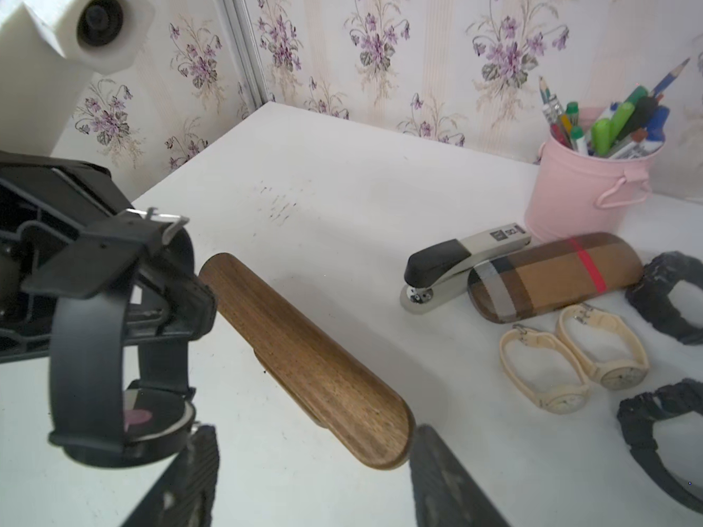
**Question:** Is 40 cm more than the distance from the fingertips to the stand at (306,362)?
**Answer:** yes

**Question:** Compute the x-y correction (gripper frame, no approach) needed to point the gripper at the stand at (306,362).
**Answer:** 0.2 cm to the left; 11.7 cm down

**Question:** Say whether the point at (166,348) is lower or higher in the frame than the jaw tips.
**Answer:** higher

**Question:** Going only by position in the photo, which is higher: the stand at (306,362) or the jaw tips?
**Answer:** the stand at (306,362)

